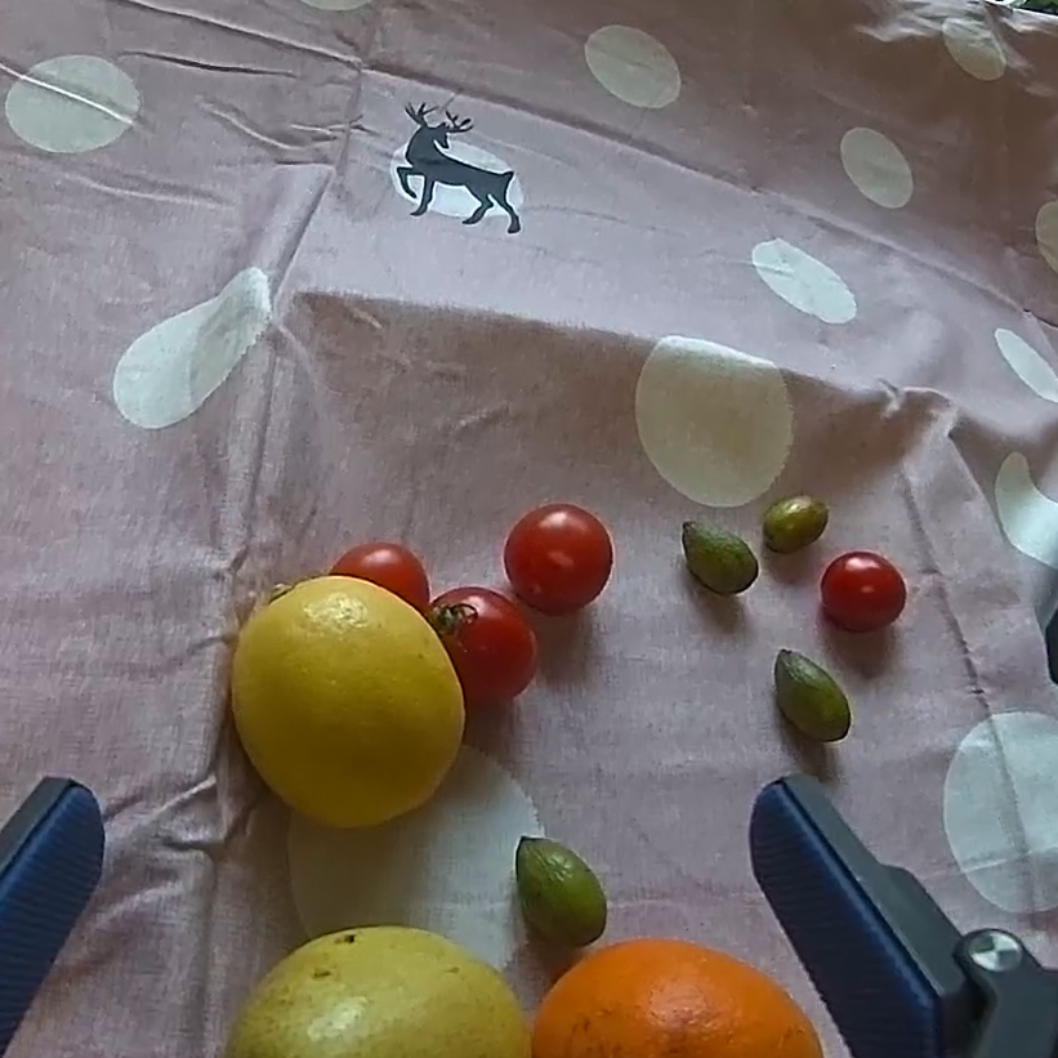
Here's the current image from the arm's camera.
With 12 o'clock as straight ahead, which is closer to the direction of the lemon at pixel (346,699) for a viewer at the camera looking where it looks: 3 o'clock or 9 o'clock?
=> 9 o'clock
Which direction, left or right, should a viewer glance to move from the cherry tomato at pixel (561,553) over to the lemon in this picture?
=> left
